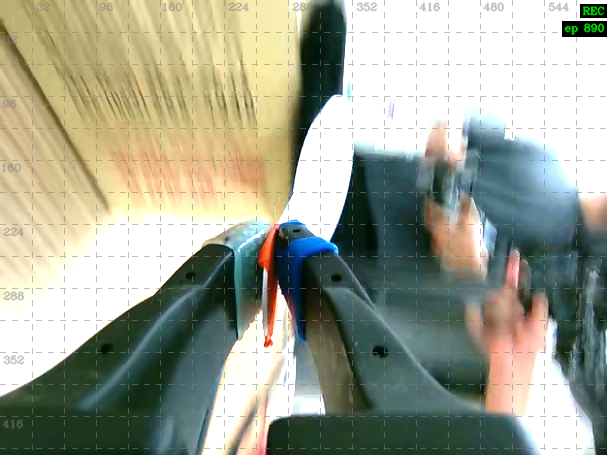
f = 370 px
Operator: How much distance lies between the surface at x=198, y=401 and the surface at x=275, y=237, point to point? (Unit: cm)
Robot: around 4.6 centimetres
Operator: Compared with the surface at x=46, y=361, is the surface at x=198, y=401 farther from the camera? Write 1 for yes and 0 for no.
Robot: 0
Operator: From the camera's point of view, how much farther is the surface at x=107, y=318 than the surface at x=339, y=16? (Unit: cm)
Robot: around 5.0 centimetres
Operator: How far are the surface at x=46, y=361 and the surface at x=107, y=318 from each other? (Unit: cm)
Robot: around 3.8 centimetres
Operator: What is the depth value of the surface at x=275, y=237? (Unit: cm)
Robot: around 10.7 centimetres
